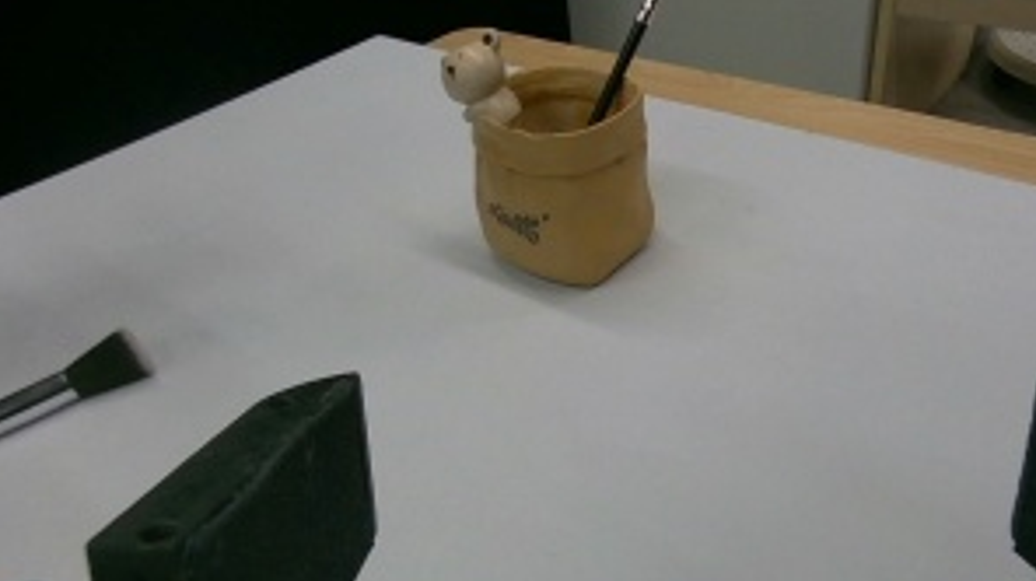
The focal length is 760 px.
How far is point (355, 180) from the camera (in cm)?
45.3
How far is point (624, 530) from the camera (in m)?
0.25
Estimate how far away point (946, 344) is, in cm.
30.1
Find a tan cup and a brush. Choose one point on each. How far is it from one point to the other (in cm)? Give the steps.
Tan cup: pixel (561, 169), depth ~ 31.1 cm
Brush: pixel (110, 369), depth ~ 32.6 cm
Gap in the image plane ~ 21.2 cm
Depth gap = 32.6 - 31.1 = 1.5 cm
Straight-line distance = sqrt(gap in the image plane**2 + depth gap**2) = sqrt(21.2**2 + 1.5**2) = 21.3 cm
